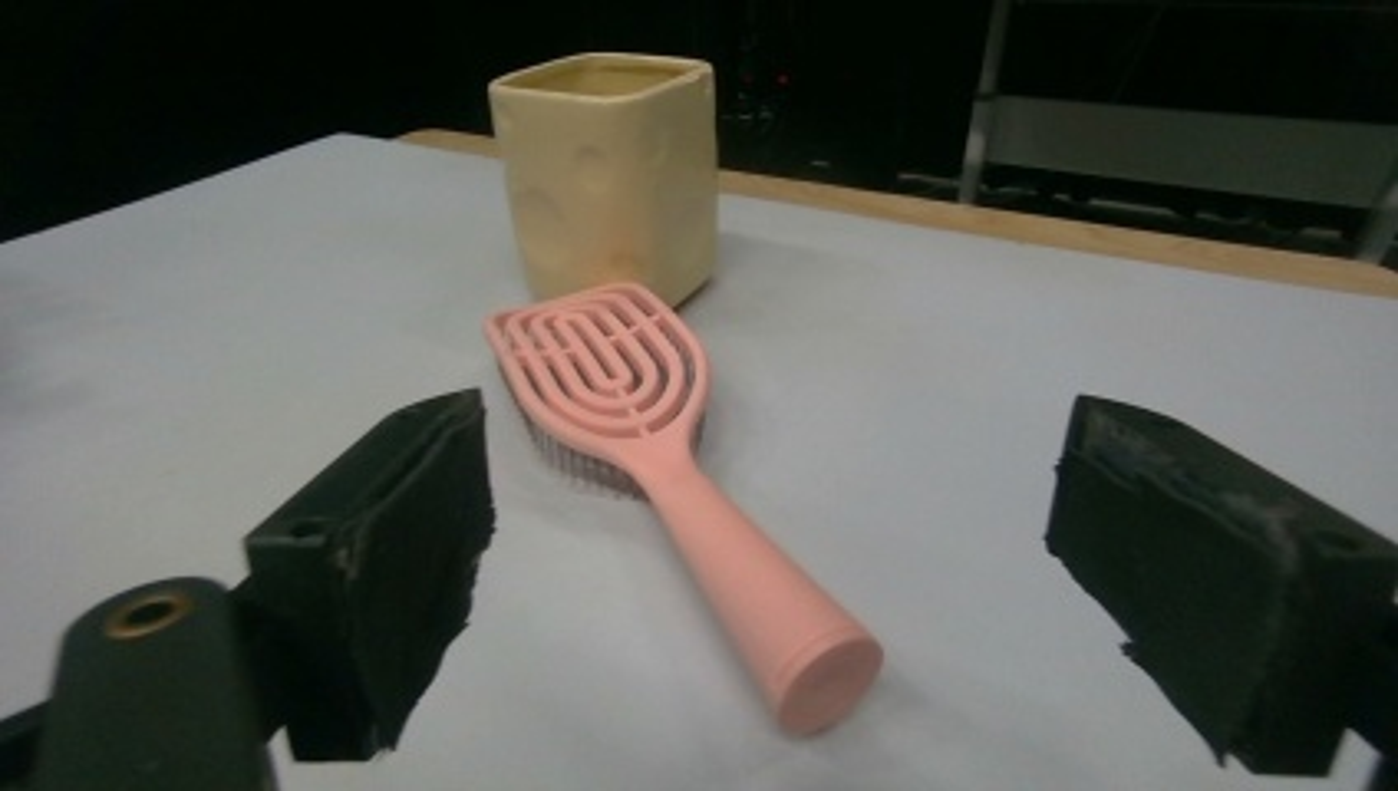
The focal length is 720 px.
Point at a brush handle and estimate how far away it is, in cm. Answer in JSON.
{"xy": [812, 654], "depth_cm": 16.5}
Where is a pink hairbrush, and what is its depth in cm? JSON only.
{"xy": [605, 364], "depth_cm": 27.7}
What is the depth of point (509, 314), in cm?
30.8
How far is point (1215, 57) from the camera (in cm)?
136.9
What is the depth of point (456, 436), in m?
0.084
